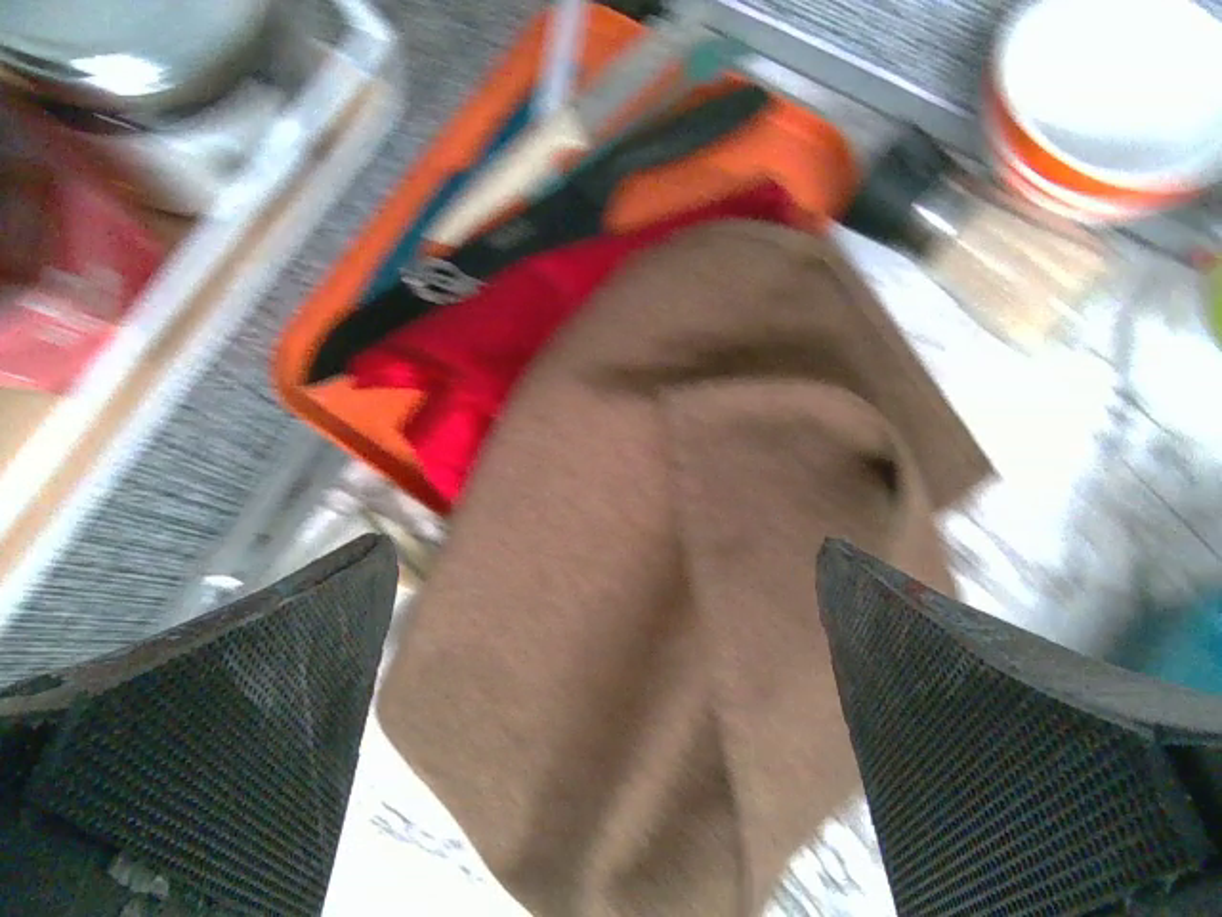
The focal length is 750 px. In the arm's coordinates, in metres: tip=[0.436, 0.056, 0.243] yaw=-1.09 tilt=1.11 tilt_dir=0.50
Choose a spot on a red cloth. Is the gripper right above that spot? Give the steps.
Red cloth: pixel (464, 354)
Where the gripper would land: (614, 599)
Gap right in the image ≈ -0.072 m
Gap up in the image ≈ 0.117 m
Image right, in the arm's axes = (cos(yaw), sin(yaw)) = (cos(-1.09), sin(-1.09)) = (0.462, -0.887)
Image up, in the arm's axes = (-sin(yaw), cos(yaw)) = (0.887, 0.462)
Move = gap right × image right + gap up × image up = -0.072 × (0.462, -0.887) + 0.117 × (0.887, 0.462) = (0.071, 0.118) m
New position = tip + move = (0.436, 0.056) + (0.071, 0.118) = (0.507, 0.174) m
Length of the move = √(0.071² + 0.118²) = 0.138 m
Lined up (within 0.02 m)? 0.138 ≥ 0.02, so no
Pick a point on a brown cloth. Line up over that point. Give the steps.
Brown cloth: pixel (608, 688)
Where the gripper would land: (614, 599)
Gap right in the image ≈ -0.002 m
Gap up in the image ≈ -0.037 m
Image right, in the arm's axes = (cos(yaw), sin(yaw)) = (cos(-1.09), sin(-1.09)) = (0.462, -0.887)
Image up, in the arm's axes = (-sin(yaw), cos(yaw)) = (0.887, 0.462)
Move = gap right × image right + gap up × image up = -0.002 × (0.462, -0.887) + (-0.037) × (0.887, 0.462) = (-0.034, -0.015) m
New position = tip + move = (0.436, 0.056) + (-0.034, -0.015) = (0.402, 0.041) m
Length of the move = √((-0.034)² + (-0.015)²) = 0.037 m
Lined up before the move (within 0.02 m)? 0.037 ≥ 0.02, so no
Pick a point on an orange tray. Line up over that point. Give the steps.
Orange tray: pixel (791, 148)
Where the gripper would land: (614, 599)
Gap right in the image ≈ 0.101 m
Gap up in the image ≈ 0.260 m
Image right, in the arm's axes = (cos(yaw), sin(yaw)) = (cos(-1.09), sin(-1.09)) = (0.462, -0.887)
Image up, in the arm's axes = (-sin(yaw), cos(yaw)) = (0.887, 0.462)
Move = gap right × image right + gap up × image up = 0.101 × (0.462, -0.887) + 0.260 × (0.887, 0.462) = (0.277, 0.031) m
New position = tip + move = (0.436, 0.056) + (0.277, 0.031) = (0.713, 0.087) m
Length of the move = √(0.277² + 0.031²) = 0.279 m
Lined up before the move (within 0.02 m)? 0.279 ≥ 0.02, so no
